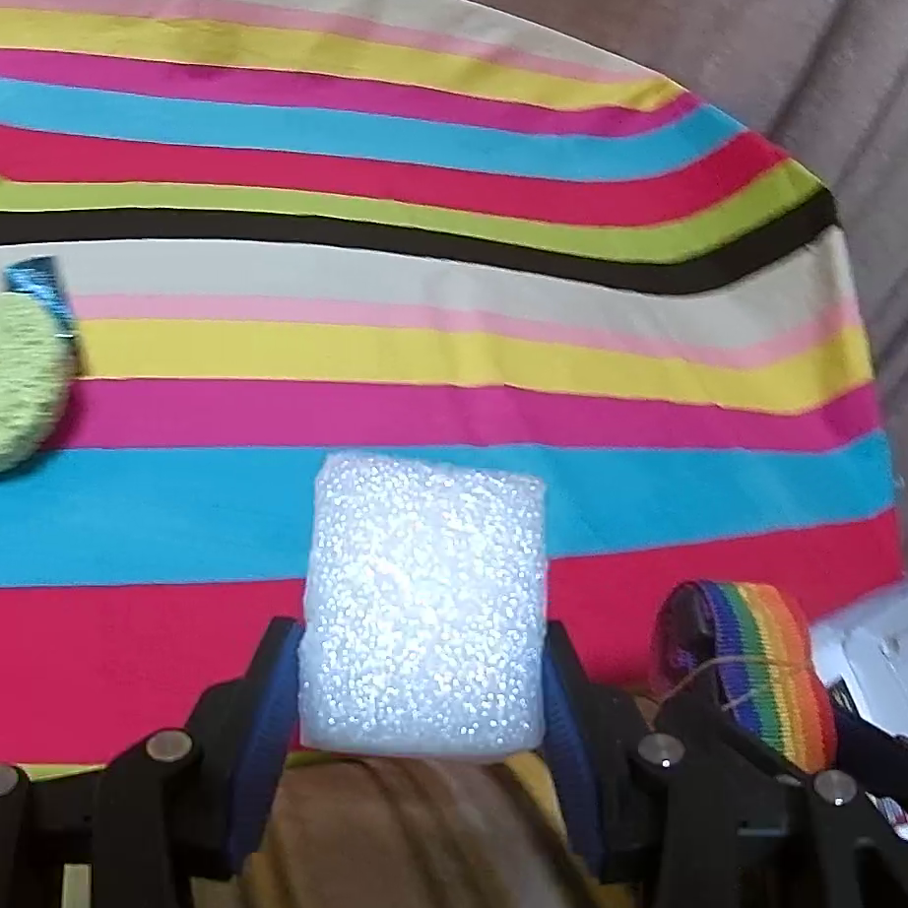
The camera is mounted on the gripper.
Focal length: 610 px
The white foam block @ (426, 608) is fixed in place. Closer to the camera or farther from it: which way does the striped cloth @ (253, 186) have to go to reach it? closer
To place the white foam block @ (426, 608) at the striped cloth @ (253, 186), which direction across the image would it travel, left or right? left
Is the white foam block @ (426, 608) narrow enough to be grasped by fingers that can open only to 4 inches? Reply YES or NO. YES
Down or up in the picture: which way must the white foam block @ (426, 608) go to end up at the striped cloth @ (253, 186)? up
